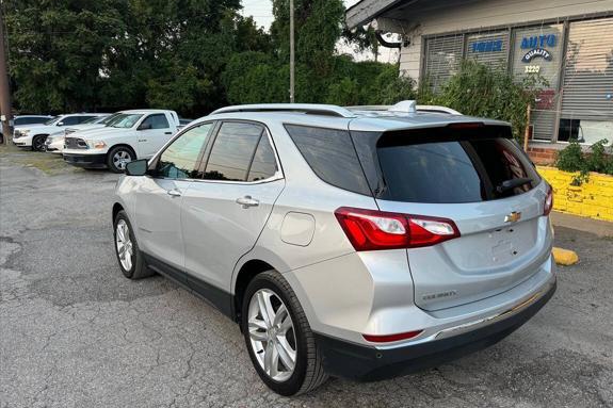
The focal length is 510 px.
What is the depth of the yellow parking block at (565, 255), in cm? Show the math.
Opposite edges: (552, 254), (578, 259)
Real size ≈ 28.9 cm
Size in pixels = √((578 − 552)² + (259 − 254)²) = 26 px
Depth = focal length × real size / size in pixels = 510 × 28.9 / 26 = 566.9 cm
